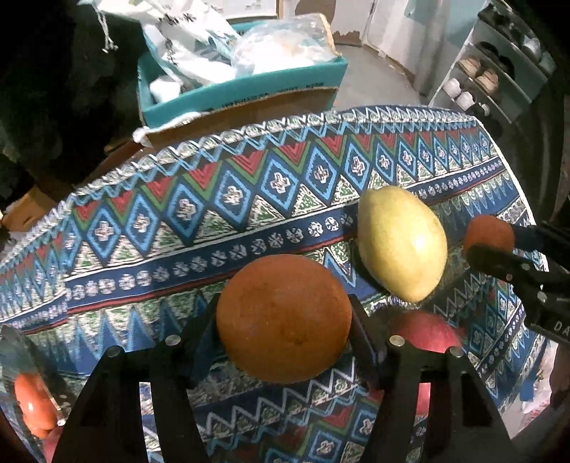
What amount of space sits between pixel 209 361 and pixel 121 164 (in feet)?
1.955

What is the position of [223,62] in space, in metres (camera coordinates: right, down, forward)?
(-0.101, -0.300, 0.269)

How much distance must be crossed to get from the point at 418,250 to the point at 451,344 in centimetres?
6.3

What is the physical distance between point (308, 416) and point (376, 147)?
9.24 inches

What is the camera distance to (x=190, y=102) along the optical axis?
23.6cm

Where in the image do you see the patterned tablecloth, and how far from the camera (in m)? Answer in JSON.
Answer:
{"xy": [177, 228], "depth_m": 0.144}

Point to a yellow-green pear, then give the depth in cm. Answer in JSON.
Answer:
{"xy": [400, 242], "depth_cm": 11.2}

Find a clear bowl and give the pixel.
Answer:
(21,356)

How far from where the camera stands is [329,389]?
12.5 centimetres

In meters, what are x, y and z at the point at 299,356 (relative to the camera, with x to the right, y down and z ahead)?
(0.006, 0.046, 0.077)

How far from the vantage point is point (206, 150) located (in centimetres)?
15.3

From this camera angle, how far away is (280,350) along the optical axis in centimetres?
7.6

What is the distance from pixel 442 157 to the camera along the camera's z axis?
20.5cm

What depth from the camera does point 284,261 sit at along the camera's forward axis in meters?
0.096

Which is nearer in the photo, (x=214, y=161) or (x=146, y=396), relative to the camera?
(x=146, y=396)

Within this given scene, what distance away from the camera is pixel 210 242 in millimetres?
148

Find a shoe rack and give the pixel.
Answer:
(491,78)

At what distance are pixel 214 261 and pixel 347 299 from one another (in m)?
0.092

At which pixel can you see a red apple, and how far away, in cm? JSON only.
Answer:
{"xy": [427, 331], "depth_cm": 9.8}

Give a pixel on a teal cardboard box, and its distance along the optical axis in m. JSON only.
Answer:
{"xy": [246, 89], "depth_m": 0.258}

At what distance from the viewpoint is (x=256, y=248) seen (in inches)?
6.01

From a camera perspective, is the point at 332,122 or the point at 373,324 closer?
the point at 373,324
